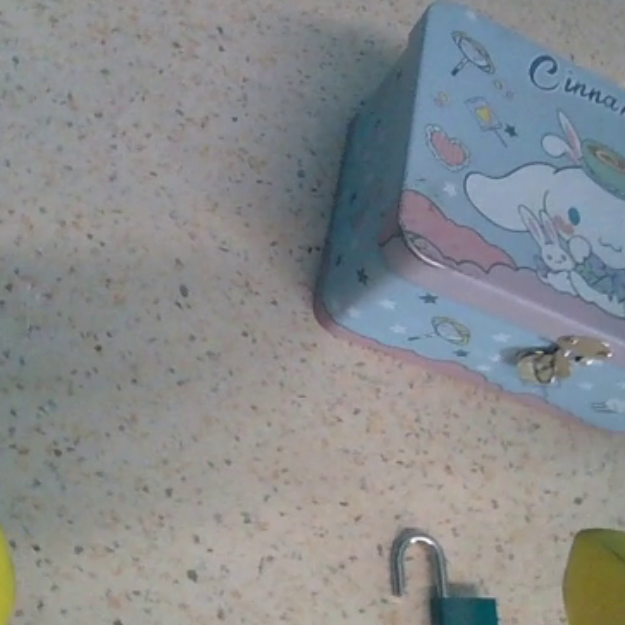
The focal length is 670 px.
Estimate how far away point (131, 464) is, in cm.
23.2
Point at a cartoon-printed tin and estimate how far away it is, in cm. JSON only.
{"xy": [543, 238], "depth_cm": 24.1}
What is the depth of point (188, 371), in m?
0.25
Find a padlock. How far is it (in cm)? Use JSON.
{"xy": [462, 622], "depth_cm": 24.3}
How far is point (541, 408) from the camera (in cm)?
30.4
